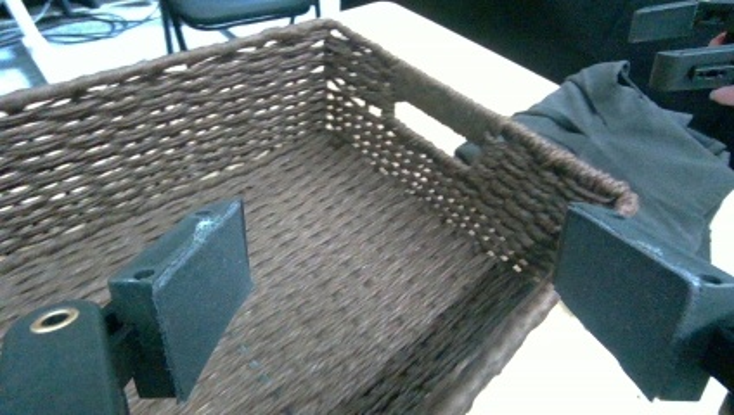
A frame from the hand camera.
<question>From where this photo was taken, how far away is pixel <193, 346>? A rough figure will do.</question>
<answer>7 centimetres.</answer>
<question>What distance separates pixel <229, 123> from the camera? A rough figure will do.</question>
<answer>31 centimetres.</answer>
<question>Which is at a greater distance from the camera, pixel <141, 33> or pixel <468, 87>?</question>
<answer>Pixel <141, 33>.</answer>
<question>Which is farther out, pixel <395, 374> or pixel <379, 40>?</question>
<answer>Pixel <379, 40>.</answer>
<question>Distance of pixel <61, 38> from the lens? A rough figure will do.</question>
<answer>153 centimetres.</answer>
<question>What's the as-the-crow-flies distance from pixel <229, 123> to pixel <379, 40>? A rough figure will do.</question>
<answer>34 centimetres.</answer>
